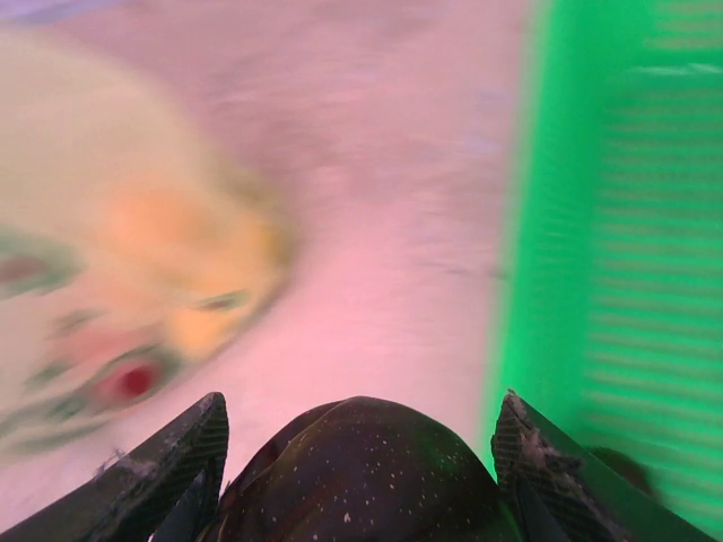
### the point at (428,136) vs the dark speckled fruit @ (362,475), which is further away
The point at (428,136).

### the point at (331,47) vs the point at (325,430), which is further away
The point at (331,47).

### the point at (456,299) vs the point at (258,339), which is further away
The point at (258,339).

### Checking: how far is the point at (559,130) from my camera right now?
30.7 centimeters.

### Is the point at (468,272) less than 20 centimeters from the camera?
No.

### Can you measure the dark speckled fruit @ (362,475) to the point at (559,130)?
30.5 centimeters.

